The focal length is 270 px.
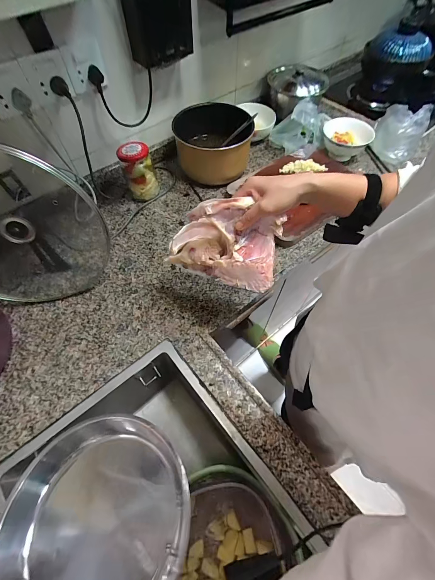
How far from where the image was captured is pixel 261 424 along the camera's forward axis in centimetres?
50.2

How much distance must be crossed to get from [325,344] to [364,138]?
2.832 ft

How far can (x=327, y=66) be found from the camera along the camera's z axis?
1.04 metres

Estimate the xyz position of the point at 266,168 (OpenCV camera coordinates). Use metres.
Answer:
(0.150, -0.372, 0.817)

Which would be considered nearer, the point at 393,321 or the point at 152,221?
the point at 393,321

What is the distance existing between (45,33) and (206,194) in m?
0.48

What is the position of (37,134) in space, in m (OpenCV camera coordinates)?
(-0.430, -0.373, 0.635)

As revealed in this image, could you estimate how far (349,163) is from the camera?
0.89 meters

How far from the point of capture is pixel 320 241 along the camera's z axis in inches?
28.12

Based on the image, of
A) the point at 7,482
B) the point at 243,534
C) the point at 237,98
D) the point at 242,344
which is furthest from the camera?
the point at 242,344

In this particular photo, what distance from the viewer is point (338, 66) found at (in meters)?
1.11

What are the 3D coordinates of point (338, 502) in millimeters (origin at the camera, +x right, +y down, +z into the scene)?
(203, 357, 445)

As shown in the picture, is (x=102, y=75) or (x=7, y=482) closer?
(x=7, y=482)

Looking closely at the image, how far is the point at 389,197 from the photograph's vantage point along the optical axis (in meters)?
0.39

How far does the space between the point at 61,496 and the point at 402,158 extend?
1238 mm

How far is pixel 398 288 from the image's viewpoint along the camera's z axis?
261 mm

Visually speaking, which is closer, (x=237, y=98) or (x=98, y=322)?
(x=98, y=322)

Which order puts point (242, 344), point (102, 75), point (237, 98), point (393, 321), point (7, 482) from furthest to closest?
point (242, 344) → point (237, 98) → point (102, 75) → point (7, 482) → point (393, 321)

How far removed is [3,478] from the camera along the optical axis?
0.47 meters

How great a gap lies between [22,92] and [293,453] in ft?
2.98

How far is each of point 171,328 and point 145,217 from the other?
1.190 feet

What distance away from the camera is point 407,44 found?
0.89 meters

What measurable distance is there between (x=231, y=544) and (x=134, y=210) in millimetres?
839
